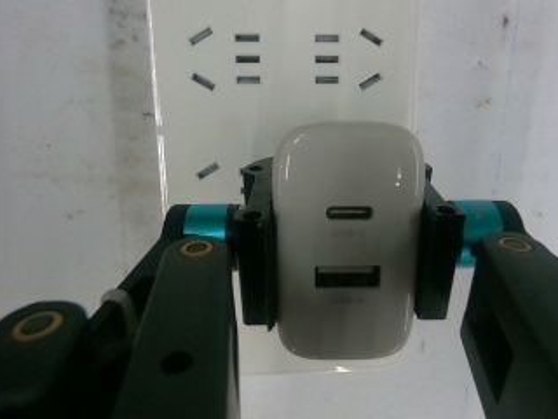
Prompt: Give me the range from the camera to point 299,196. Reply in plain English.
Response: Close to 2.8 inches.

Prompt: For this photo, is point 93,42 or point 361,306 closer to the camera? Reply in plain English.
Response: I'd say point 361,306.

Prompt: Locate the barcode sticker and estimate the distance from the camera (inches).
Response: This photo doesn't show any barcode sticker.

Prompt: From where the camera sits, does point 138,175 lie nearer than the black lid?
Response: I'd need a view that shows the black lid, and this one doesn't.

